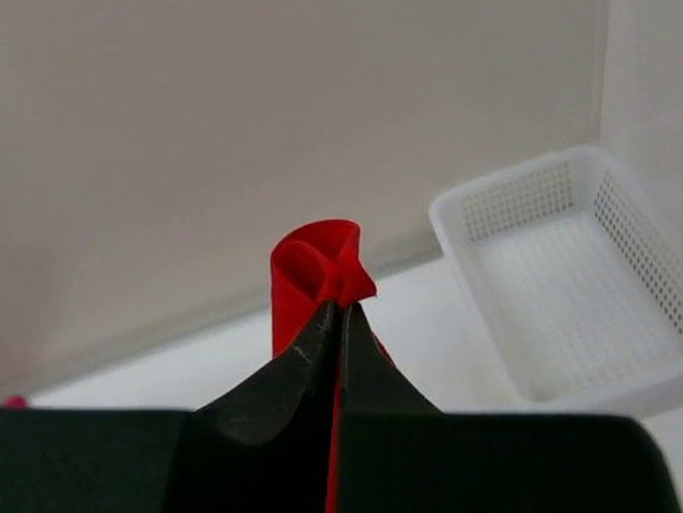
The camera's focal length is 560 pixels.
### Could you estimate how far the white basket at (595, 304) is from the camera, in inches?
29.2 inches from the camera.

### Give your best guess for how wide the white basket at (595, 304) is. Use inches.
Close to 10.6 inches.

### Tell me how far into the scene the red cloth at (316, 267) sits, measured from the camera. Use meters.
Maybe 0.164 meters.

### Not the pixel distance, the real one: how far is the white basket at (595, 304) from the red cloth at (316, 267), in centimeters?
I get 66.5 centimeters.

